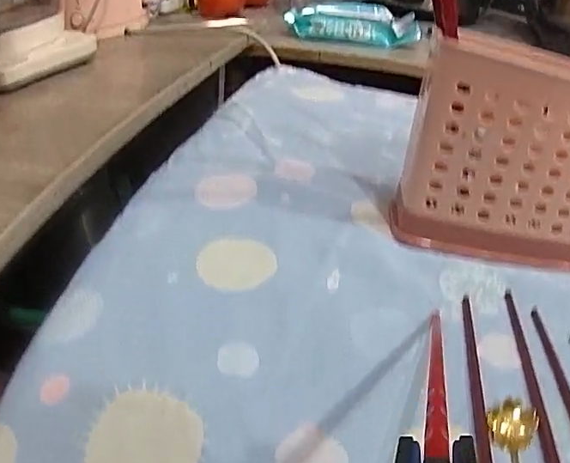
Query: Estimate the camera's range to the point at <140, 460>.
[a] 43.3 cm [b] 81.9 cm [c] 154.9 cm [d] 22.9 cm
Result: d
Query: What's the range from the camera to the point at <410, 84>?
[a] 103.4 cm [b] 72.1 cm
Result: b
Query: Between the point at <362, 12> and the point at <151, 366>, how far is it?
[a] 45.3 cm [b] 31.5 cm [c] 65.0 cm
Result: c
